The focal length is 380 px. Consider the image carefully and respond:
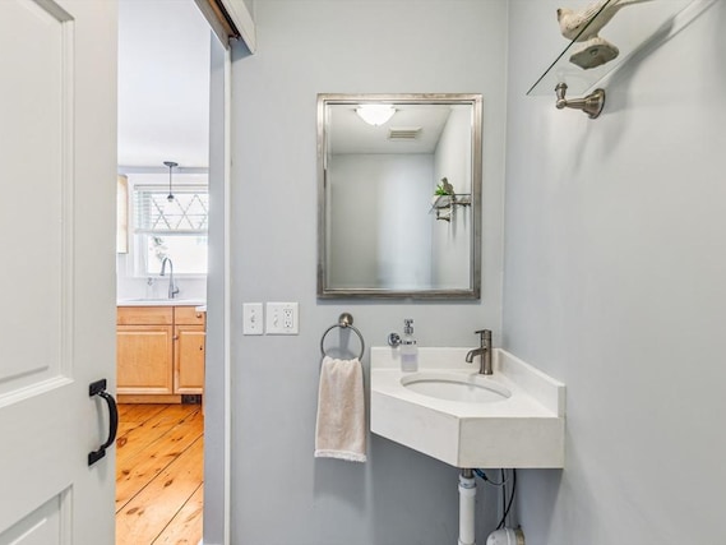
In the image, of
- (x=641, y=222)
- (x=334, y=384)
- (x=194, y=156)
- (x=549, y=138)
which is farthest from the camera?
(x=194, y=156)

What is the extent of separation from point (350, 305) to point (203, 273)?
2929 millimetres

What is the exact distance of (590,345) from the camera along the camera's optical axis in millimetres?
970

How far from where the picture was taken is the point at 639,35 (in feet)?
2.52

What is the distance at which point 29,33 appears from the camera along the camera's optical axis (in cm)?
65

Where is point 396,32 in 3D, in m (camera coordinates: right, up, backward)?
(0.14, 1.00, -1.58)

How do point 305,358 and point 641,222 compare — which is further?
point 305,358

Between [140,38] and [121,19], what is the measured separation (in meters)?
0.15

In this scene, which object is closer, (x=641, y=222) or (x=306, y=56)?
(x=641, y=222)

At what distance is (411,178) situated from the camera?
163cm

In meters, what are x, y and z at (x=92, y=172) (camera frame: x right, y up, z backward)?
(-0.54, 0.20, -0.78)

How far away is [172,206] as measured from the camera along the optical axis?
13.3ft

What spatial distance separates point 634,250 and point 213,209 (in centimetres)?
144

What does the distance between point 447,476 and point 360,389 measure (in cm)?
54

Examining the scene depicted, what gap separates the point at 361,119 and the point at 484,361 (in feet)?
3.69

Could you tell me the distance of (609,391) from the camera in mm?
892

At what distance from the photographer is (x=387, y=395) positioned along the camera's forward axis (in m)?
1.28

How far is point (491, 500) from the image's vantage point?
62.3 inches

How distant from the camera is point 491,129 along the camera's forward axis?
5.21 feet

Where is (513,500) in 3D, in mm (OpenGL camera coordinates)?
(603, -913, -1504)

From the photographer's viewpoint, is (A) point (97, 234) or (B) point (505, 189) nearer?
(A) point (97, 234)

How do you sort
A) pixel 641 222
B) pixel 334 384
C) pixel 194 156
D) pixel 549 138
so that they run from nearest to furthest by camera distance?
pixel 641 222 < pixel 549 138 < pixel 334 384 < pixel 194 156

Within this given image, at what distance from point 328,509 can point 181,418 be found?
84.6 inches
